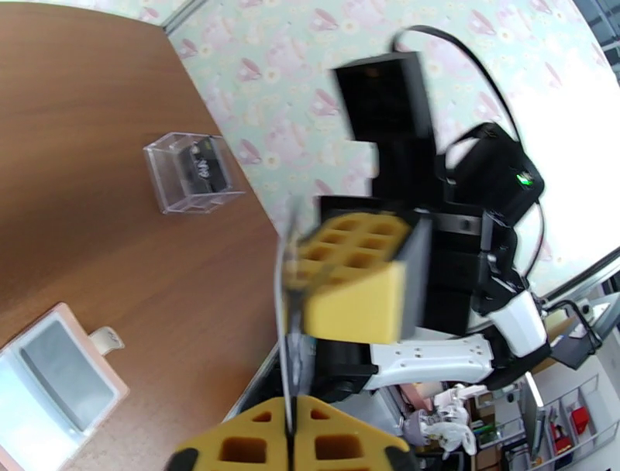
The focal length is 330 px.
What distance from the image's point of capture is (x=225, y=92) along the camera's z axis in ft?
2.141

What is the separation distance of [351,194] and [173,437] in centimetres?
53.5

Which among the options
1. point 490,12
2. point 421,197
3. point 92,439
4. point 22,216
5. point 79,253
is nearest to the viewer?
point 421,197

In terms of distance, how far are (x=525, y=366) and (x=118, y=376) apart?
1.599 ft

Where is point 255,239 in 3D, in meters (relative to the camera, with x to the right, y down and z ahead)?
(-0.066, -0.009, 0.547)

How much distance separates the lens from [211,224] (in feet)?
1.545

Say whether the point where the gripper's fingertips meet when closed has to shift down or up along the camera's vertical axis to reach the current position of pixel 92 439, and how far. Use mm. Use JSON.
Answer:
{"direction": "down", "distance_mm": 116}

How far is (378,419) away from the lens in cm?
60.8

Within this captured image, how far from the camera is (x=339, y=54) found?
0.548m

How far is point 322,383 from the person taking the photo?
1.192 feet

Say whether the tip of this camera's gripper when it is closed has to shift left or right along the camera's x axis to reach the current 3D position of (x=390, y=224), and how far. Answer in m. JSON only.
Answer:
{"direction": "right", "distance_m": 0.041}

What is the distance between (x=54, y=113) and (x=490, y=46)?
0.720 metres

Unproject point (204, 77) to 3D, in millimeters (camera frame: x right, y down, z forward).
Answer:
(-205, -385, 653)

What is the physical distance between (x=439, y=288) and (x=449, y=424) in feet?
2.244

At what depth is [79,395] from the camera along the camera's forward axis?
206mm

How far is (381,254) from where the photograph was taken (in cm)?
12.5

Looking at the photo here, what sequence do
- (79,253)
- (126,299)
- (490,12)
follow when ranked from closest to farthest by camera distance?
1. (79,253)
2. (126,299)
3. (490,12)

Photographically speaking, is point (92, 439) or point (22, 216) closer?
point (92, 439)

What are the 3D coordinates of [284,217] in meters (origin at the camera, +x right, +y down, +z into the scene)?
(-0.021, -0.060, 0.706)

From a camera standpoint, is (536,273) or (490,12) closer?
(490,12)

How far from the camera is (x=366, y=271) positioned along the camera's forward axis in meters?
0.116

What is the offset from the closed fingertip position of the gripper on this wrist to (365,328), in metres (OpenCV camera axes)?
(0.023, -0.018, 0.025)

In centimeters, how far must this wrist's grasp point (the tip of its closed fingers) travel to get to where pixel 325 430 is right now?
2.3

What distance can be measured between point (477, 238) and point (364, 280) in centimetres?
8.2

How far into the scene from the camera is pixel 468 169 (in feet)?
0.677

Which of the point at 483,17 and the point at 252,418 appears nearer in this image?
the point at 252,418

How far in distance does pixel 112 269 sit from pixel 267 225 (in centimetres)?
33.8
